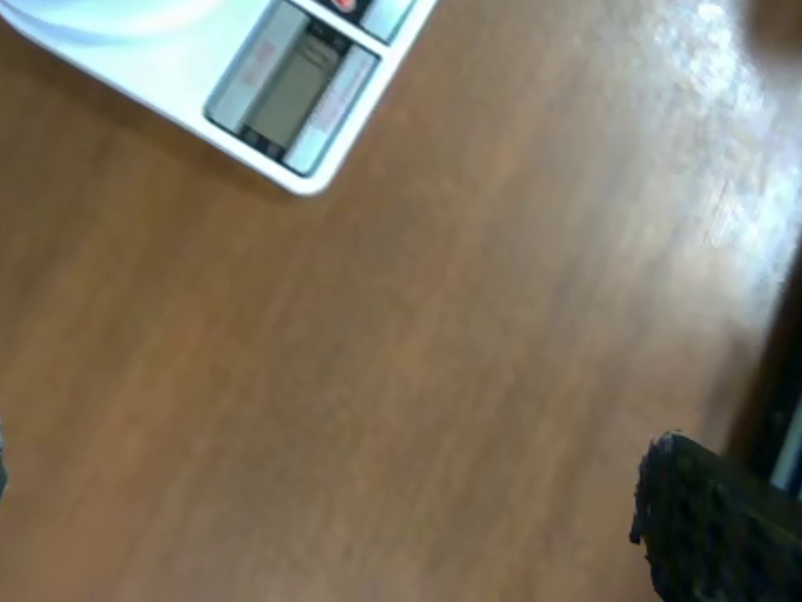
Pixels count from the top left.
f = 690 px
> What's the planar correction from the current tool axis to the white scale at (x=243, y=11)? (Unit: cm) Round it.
The offset is 4 centimetres to the left and 2 centimetres up.
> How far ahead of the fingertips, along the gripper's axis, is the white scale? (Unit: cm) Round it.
Looks like 25 centimetres.
